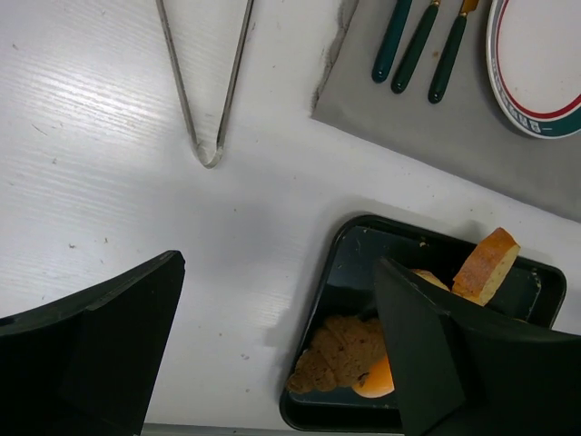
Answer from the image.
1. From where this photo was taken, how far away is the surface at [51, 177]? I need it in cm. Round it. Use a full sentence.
Measured from the camera, the surface at [51, 177] is 27 centimetres away.
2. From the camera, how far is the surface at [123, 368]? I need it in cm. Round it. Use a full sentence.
Relative to the camera, the surface at [123, 368] sits at a depth of 10 centimetres.
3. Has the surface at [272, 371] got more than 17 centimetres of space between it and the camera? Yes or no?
Yes
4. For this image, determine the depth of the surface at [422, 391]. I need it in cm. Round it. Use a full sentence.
From where the picture was taken, the surface at [422, 391] is about 9 centimetres away.
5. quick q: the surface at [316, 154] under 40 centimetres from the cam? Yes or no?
Yes
